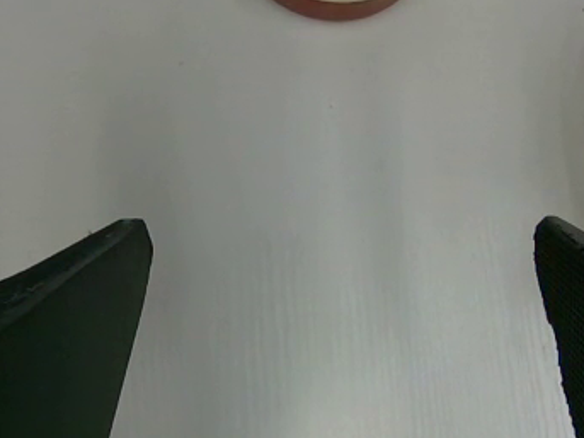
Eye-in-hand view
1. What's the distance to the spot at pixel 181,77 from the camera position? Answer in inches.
14.3 in
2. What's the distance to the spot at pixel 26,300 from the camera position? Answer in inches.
4.0 in
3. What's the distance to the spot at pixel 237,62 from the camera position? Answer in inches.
14.4 in
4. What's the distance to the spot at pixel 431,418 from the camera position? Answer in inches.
13.9 in
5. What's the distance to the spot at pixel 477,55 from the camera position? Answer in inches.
14.6 in
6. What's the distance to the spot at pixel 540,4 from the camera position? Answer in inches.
14.8 in
